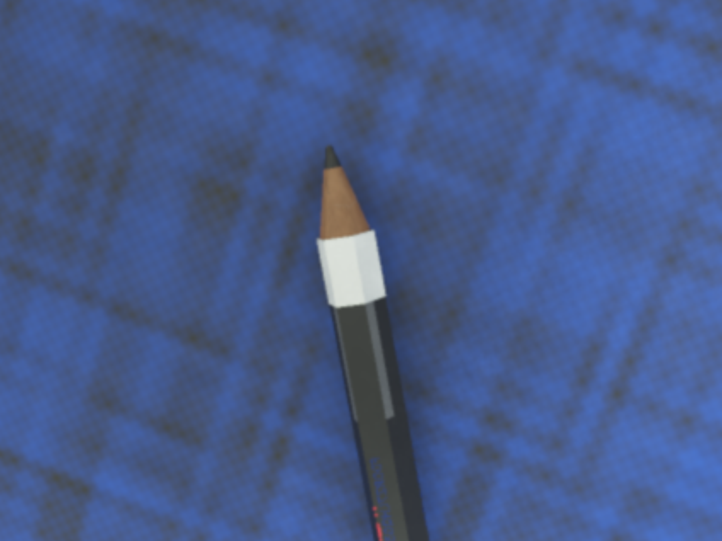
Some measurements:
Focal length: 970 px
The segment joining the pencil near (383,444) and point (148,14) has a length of 7.6cm.
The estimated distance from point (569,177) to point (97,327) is 8.2cm.
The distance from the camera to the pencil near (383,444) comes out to 14.9cm.
